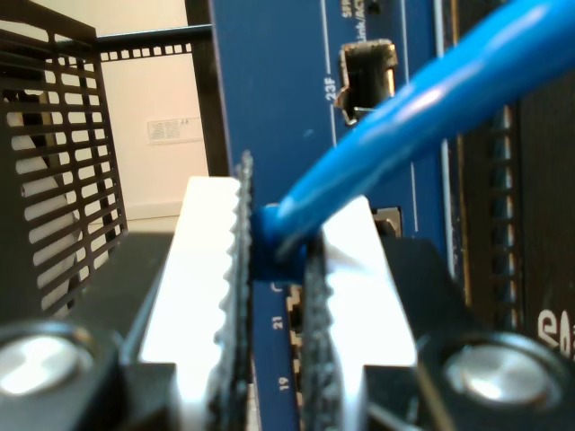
Seen from the camera, the surface at 21,118 lies at a depth of 13.9 inches.
The distance separating the surface at 19,43 and the surface at 278,121 is roughly 13.3 inches.
The real-world distance between the surface at 21,118 and the surface at 114,155 is approximately 7.0 inches.
The straight-line distance between the surface at 68,143 and the surface at 304,49 is 14.1 inches.
Along the depth axis, the surface at 114,155 lies beyond the surface at 278,121 by 16.5 inches.
The surface at 141,99 sits 120.7 inches from the camera.
